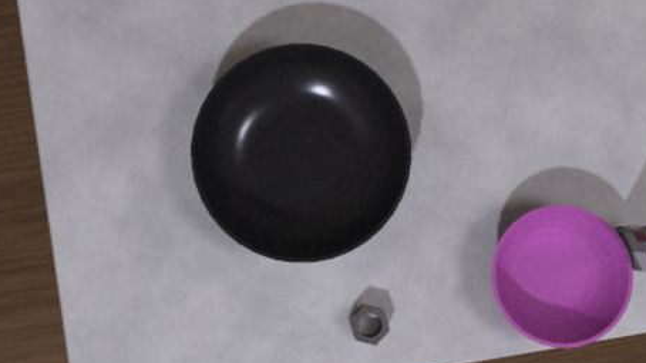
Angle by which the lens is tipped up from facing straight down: 5 deg
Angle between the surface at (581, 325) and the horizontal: 53 deg
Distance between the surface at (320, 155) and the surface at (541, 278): 18 cm
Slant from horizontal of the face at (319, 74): 42 deg
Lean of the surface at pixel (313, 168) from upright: 90 deg
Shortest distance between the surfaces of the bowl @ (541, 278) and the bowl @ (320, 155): 8 cm
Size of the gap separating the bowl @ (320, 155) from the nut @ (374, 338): 5 cm
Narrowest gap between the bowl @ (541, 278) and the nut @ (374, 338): 8 cm
